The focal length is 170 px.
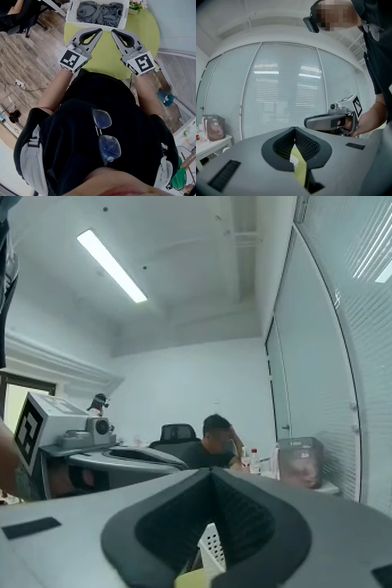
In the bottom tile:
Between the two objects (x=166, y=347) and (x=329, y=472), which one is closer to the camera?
(x=329, y=472)

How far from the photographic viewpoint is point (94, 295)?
2679 millimetres

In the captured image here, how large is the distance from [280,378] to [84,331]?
339.4 centimetres

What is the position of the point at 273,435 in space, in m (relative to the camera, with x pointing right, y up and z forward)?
(1.180, -0.679, 2.463)

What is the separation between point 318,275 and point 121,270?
6.379 ft

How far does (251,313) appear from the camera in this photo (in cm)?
284.4

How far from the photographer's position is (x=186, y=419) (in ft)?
9.493

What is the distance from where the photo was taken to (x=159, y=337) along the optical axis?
3298mm

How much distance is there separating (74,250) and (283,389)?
3393mm

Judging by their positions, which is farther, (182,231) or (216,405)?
(216,405)

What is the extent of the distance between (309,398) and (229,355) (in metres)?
1.900

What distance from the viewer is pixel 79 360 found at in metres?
2.584

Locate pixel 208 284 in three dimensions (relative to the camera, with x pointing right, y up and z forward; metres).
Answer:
(0.194, 1.894, 2.694)

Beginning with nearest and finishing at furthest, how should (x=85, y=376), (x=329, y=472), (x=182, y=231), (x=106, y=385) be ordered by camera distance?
1. (x=329, y=472)
2. (x=182, y=231)
3. (x=85, y=376)
4. (x=106, y=385)

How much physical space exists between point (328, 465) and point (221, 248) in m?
2.641

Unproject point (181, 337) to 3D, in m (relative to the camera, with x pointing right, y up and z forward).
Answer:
(-0.289, 1.030, 3.162)

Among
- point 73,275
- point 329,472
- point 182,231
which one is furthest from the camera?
point 73,275

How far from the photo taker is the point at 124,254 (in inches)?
76.86

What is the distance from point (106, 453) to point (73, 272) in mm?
3347

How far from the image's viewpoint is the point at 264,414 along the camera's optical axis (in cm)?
255.0

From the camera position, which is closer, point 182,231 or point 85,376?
point 182,231

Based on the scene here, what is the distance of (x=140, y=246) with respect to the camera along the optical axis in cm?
185.9

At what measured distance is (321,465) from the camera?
73.8 cm
